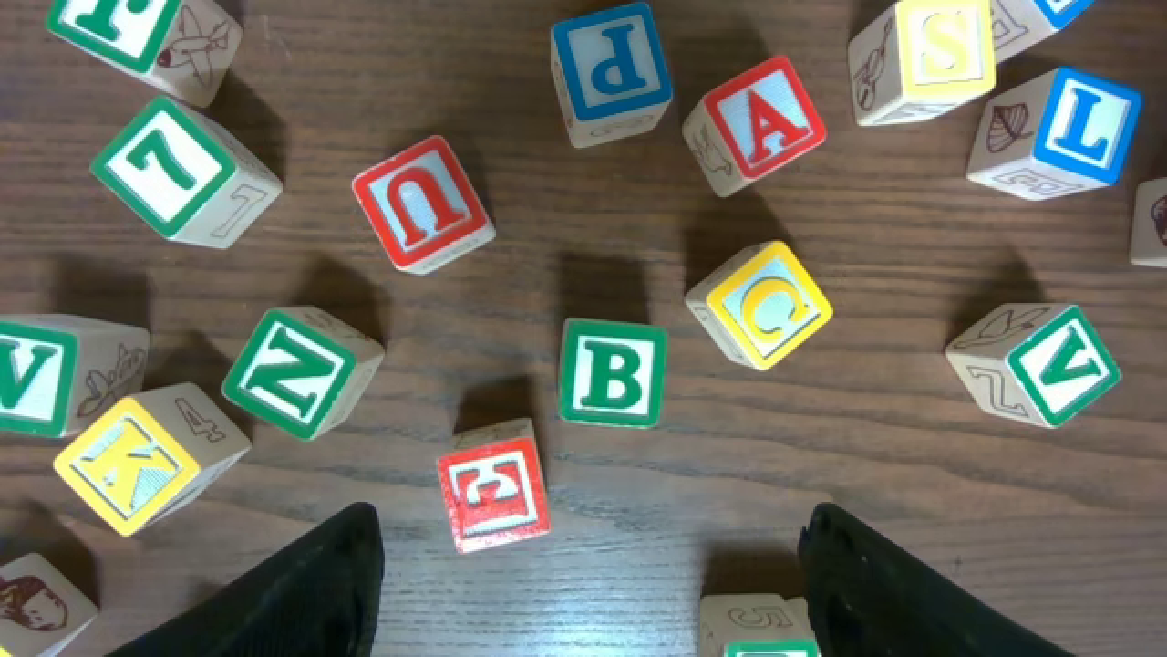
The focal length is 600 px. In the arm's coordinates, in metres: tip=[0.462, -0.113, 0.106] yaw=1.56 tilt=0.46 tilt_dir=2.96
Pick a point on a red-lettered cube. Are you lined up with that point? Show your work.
Red-lettered cube: pixel (493, 490)
Where the gripper would land: (556, 424)
Gap right in the picture ≈ -0.019 m
Gap up in the picture ≈ -0.015 m
Picture right, in the arm's axes = (cos(yaw), sin(yaw)) = (cos(1.56), sin(1.56)) = (0.011, 1.000)
Picture up, in the arm's axes = (-sin(yaw), cos(yaw)) = (-1.000, 0.011)
Move = gap right · picture right + gap up · picture up = -0.019 · (0.011, 1.000) + (-0.015) · (-1.000, 0.011) = (0.015, -0.019) m
Target = tip + move = (0.462, -0.113) + (0.015, -0.019) = (0.477, -0.132) m
Distance to move = √(0.015² + (-0.019)²) = 0.024 m
Lined up (within 0.02 m)? 0.024 ≥ 0.02, so no
